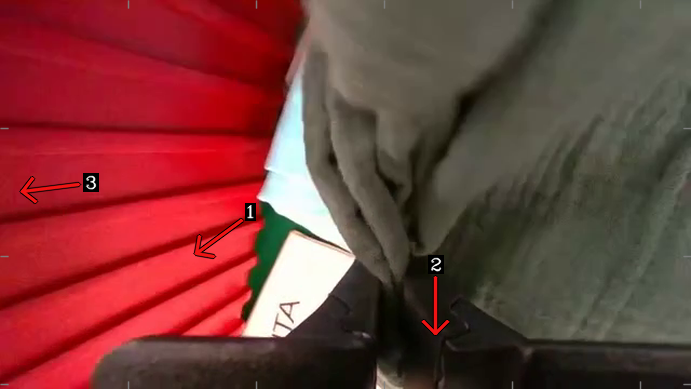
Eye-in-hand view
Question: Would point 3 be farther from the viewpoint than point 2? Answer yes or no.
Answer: Yes.

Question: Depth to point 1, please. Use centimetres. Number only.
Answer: 20.4

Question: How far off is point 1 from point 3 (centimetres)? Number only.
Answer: 10.2

